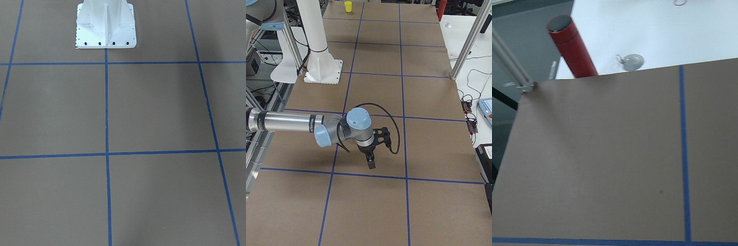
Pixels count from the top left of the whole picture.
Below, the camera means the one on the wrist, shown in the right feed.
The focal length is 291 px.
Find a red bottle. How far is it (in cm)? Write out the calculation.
Position in the image: (573, 49)
Edge pixels: (560, 54), (583, 42)
Size in the image = sqrt((583 - 560)^2 + (54 - 42)^2) = 26 px
Real size: about 5.7 cm
Depth = focal length * real size / size in the image = 291 * 5.7 / 26 = 63.8 cm
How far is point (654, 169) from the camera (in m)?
0.542
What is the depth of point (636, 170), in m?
0.550
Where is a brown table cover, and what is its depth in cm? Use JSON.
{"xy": [594, 164], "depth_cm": 57.8}
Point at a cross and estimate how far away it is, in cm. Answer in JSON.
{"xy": [688, 244], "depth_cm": 46.3}
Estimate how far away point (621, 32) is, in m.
0.895
